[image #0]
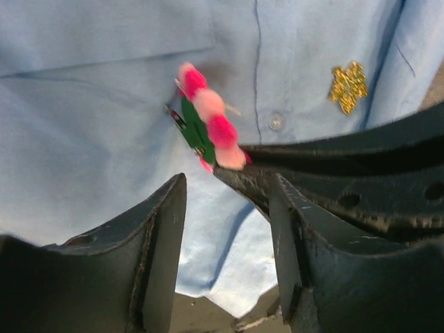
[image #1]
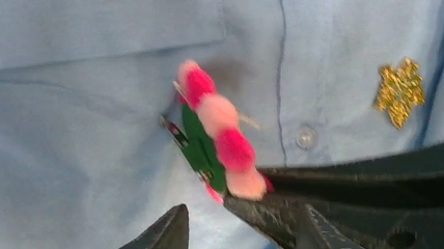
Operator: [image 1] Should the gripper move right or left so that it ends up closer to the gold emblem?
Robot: right
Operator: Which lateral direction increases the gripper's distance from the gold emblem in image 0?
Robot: left
